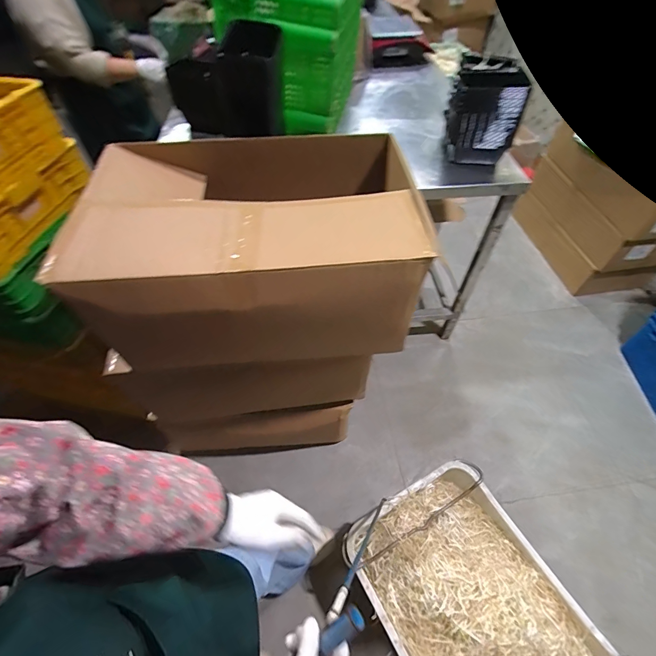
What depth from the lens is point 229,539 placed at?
420mm

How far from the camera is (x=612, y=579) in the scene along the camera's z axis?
1.087 m

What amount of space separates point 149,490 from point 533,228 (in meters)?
2.389

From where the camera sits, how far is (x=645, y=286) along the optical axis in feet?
5.859

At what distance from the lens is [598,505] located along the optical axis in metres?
1.214

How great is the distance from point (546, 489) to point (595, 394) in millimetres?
497

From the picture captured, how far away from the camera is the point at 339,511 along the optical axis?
119.9 centimetres

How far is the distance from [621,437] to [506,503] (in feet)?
1.862

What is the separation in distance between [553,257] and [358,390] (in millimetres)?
1725

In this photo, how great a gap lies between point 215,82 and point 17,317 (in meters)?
0.834

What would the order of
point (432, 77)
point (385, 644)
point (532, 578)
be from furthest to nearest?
point (432, 77), point (385, 644), point (532, 578)

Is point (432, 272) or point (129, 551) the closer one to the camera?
point (129, 551)

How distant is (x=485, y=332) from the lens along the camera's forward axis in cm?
168.7

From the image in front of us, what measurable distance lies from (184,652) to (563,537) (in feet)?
4.140

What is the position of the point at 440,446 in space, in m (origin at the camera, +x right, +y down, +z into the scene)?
(0.445, 0.470, 1.362)

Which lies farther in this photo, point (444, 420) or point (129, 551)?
point (444, 420)

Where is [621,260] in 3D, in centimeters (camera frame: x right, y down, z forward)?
(133.8, -30.9, 157.0)

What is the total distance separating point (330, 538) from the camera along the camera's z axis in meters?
1.129

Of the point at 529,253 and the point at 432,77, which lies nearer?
the point at 432,77

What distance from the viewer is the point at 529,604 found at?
80.6 cm

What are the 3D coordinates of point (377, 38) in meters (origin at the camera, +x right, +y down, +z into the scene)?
(0.215, -1.257, 1.492)

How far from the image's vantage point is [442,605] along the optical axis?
800 mm

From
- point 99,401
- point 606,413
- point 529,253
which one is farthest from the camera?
point 529,253
